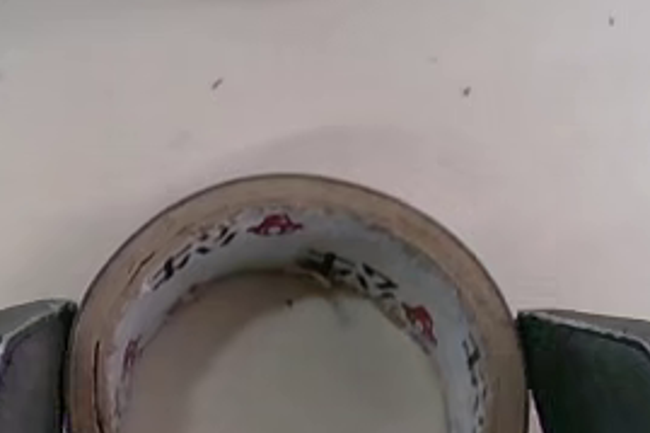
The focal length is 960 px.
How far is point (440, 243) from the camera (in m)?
0.102
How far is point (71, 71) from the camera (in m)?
0.133
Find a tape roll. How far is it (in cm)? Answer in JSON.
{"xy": [346, 233], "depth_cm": 10.7}
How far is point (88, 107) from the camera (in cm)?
13.0
